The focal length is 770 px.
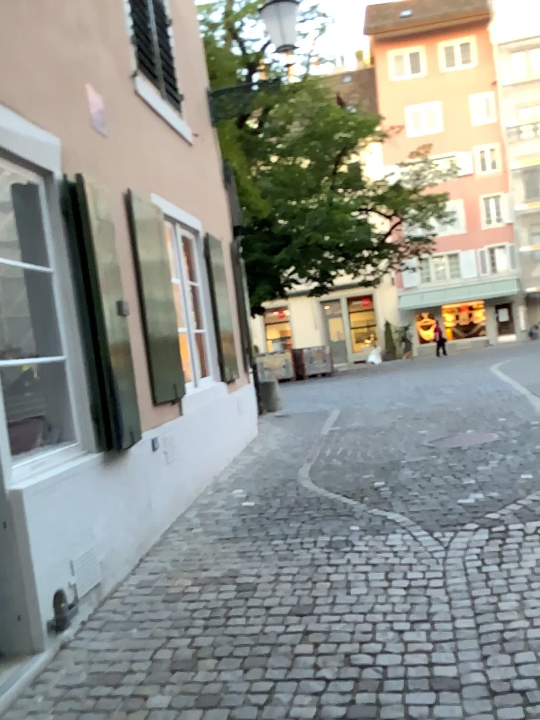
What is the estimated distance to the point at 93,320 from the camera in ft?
14.0

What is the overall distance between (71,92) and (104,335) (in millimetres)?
1456

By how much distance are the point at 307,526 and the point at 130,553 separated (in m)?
1.14

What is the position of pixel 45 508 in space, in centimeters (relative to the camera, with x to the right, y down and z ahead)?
(-100, 67, 348)

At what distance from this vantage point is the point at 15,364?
4052mm

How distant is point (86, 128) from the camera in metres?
4.76

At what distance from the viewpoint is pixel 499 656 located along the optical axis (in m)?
2.87

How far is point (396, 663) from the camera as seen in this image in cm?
293

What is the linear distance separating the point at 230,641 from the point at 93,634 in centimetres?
68

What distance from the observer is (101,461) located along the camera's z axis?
4263 mm

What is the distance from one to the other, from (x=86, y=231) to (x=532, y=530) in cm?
298

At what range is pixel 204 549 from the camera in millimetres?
4710

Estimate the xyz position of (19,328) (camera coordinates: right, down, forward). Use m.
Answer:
(-1.29, -0.16, 4.02)

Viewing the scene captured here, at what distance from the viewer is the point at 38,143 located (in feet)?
12.6

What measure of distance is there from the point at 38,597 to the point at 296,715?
133cm

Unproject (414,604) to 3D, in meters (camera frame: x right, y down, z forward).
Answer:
(0.66, 1.12, 3.48)

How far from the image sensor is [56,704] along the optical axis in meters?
2.90
